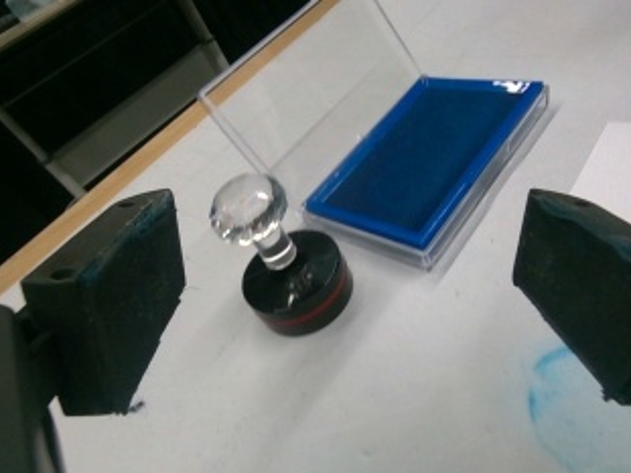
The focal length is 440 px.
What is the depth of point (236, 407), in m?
0.20
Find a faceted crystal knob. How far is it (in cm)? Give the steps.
Position in the image: (250, 201)
Endpoints: (216, 230), (280, 218)
Apparent span = √((280 − 216)² + (230 − 218)²) = 65 px
Physical span ≈ 2.7 cm
Distance from the camera = focal length × physical span ÷ apparent span = 440 × 2.7 ÷ 65 = 18.3 cm
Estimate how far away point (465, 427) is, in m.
0.16
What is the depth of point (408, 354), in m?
0.19
